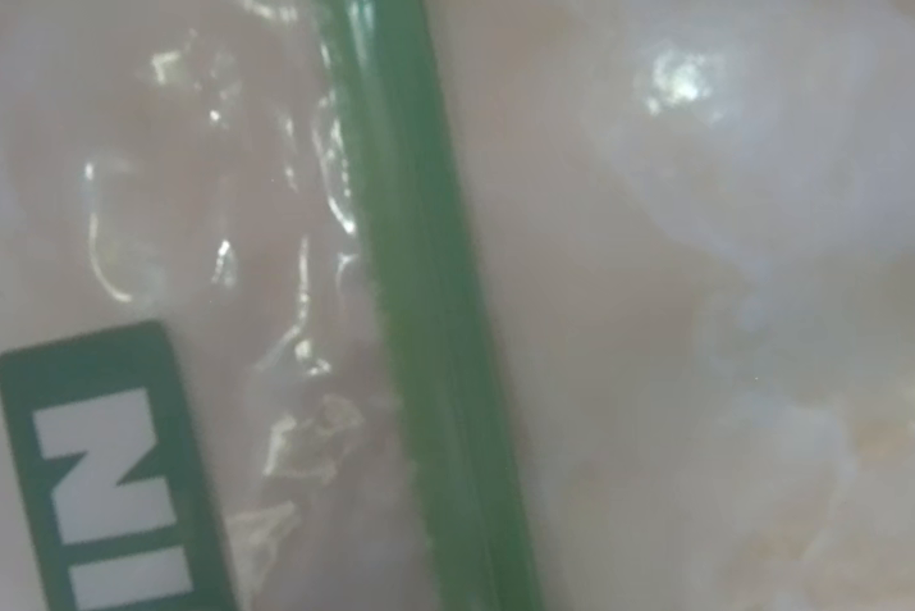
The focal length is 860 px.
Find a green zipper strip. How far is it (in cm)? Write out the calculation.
Location: (374, 22)
Edge pixels: (388, 353), (487, 333)
Apparent span = √((487 - 388)² + (353 - 333)²) = 101 px
True span ≈ 1.2 cm
Depth = focal length · true span / apparent span = 860 · 1.2 / 101 = 10.2 cm
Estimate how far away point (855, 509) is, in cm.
9.4
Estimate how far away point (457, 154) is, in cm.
9.6
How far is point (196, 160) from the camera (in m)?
0.100
